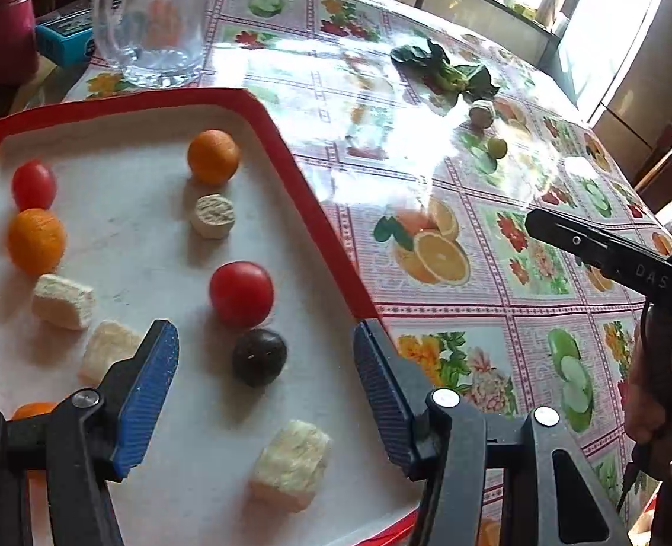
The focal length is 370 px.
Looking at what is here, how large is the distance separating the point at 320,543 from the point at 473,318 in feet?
0.55

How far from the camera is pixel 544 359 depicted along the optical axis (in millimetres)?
242

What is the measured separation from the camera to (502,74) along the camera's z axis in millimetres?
533

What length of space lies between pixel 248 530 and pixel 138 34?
35.0 cm

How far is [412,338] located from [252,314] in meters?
0.10

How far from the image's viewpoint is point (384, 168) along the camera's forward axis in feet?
0.97

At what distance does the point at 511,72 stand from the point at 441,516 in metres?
0.72

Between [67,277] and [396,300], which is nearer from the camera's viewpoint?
[67,277]

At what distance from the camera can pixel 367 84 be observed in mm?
377

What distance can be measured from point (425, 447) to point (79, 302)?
0.15 metres

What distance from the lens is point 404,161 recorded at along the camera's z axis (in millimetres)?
311

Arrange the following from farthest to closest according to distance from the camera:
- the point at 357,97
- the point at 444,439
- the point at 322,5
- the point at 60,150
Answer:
the point at 322,5
the point at 357,97
the point at 60,150
the point at 444,439

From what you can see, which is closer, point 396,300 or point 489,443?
point 489,443

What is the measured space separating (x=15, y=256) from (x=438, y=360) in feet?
0.80

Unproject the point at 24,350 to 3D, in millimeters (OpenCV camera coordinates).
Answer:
(-148, 44, 127)

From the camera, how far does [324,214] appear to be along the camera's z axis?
0.20 meters

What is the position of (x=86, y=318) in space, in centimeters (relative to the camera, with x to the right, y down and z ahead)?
(-11.5, 2.5, 14.1)

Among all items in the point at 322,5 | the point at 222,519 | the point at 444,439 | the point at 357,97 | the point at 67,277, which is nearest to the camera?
the point at 444,439

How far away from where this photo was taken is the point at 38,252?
13.5 cm

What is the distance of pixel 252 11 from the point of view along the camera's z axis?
368 millimetres

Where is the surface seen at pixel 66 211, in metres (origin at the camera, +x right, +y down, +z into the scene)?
(-0.161, -0.034, 0.173)

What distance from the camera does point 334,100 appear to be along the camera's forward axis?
33.5cm
